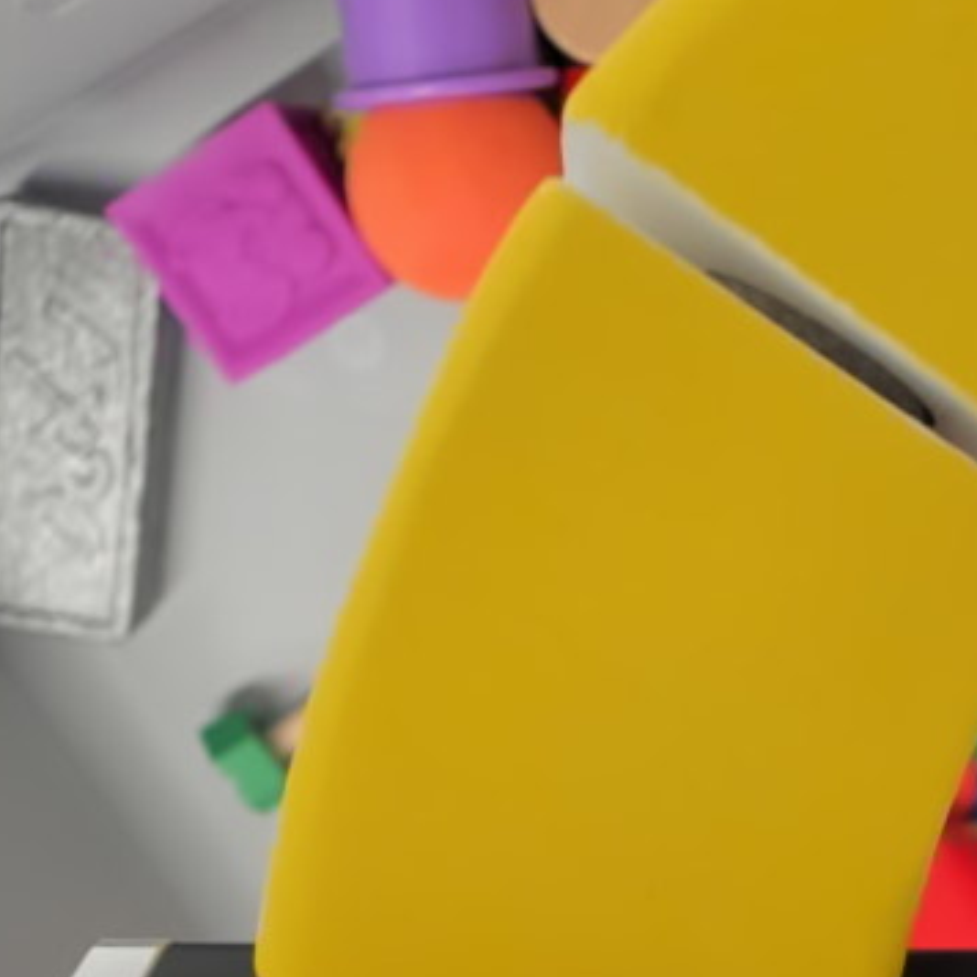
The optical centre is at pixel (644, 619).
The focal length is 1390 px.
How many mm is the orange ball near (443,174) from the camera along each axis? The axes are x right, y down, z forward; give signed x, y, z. (-51, -112, 351)
